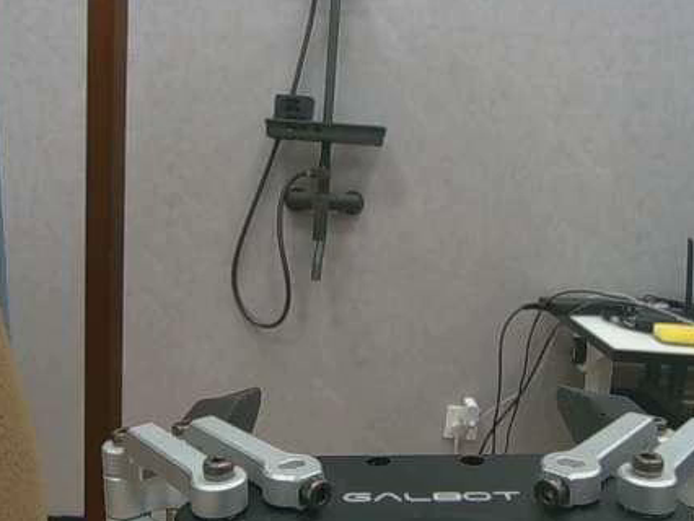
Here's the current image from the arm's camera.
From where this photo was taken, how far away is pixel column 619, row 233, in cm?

161.3

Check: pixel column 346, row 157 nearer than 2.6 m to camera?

yes

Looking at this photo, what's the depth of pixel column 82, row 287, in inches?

66.4

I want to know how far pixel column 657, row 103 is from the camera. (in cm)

156.9

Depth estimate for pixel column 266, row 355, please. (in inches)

66.5

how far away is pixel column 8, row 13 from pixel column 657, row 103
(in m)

1.634

